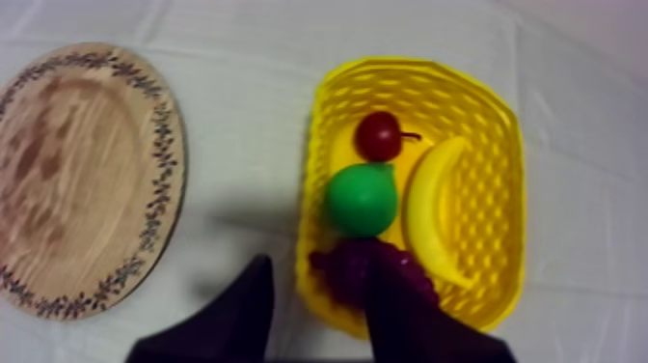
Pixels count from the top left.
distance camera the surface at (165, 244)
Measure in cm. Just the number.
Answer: 31.1
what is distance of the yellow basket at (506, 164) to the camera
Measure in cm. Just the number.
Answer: 30.4
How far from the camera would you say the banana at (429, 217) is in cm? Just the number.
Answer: 32.6
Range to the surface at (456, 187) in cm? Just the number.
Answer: 36.3
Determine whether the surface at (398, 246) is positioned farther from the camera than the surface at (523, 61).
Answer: nope
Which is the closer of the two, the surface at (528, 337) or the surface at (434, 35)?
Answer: surface at (528, 337)
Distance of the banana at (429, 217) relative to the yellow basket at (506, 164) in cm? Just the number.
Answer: 8.4
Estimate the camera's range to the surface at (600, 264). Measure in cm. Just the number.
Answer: 38.7
